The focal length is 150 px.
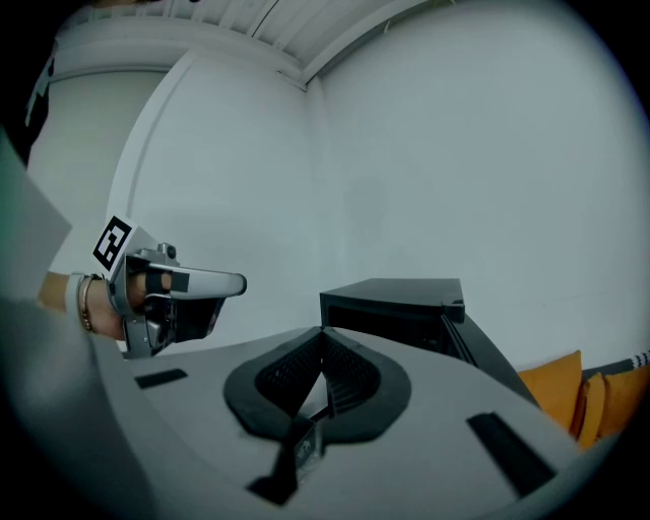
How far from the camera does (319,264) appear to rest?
89.9 centimetres

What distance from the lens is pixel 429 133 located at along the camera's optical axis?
0.475m

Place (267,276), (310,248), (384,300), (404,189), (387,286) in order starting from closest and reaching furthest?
(384,300) → (387,286) → (404,189) → (267,276) → (310,248)

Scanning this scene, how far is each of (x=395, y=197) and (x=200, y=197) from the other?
2.774 ft

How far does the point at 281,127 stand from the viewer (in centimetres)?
79.9

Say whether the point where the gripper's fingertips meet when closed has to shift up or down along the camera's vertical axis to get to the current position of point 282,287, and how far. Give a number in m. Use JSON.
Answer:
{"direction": "down", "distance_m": 0.101}

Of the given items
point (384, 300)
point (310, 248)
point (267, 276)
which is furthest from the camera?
point (310, 248)

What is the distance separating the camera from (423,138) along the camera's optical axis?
49.8 cm

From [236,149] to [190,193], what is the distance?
1.066ft

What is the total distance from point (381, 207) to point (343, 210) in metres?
0.220

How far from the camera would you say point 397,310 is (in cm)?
31.2

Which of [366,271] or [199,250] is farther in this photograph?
[366,271]

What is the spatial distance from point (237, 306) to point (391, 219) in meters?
0.777

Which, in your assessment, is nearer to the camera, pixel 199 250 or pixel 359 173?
pixel 199 250

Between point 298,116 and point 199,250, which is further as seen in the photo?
point 298,116

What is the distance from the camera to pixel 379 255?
27.62 inches

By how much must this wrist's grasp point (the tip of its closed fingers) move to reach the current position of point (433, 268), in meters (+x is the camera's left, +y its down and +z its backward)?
(-0.430, -0.008, -0.428)

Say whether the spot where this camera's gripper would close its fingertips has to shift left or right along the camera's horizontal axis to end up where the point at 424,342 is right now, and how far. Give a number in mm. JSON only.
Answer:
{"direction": "right", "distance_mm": 240}

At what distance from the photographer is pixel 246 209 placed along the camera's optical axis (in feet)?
2.143

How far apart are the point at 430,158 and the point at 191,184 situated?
1.000m

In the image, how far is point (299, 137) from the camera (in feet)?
2.916

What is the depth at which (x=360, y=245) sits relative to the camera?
2.534 ft

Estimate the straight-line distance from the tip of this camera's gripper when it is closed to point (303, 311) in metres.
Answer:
0.753

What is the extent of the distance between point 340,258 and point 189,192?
2.599 feet

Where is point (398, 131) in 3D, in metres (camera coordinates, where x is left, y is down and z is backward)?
(-0.345, -0.598, -0.569)

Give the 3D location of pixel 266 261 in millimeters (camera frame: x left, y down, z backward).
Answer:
(283, 21, -702)

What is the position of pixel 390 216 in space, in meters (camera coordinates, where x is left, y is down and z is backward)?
(-0.291, -0.183, -0.653)
